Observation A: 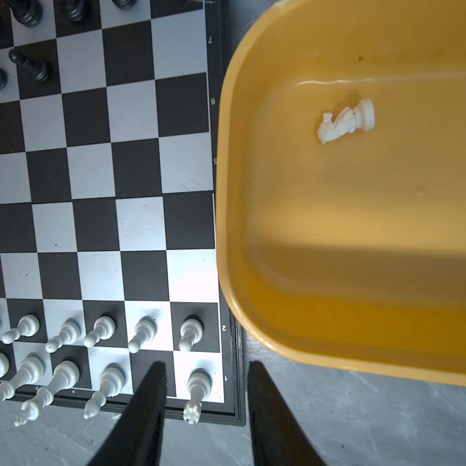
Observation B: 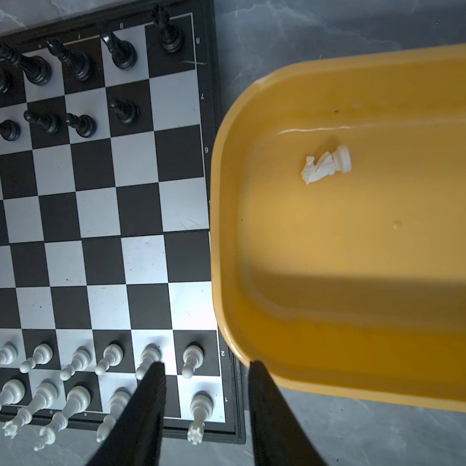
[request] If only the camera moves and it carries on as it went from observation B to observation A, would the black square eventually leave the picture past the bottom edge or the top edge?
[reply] the top edge
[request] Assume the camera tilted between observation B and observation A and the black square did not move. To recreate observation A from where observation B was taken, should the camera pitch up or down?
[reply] down
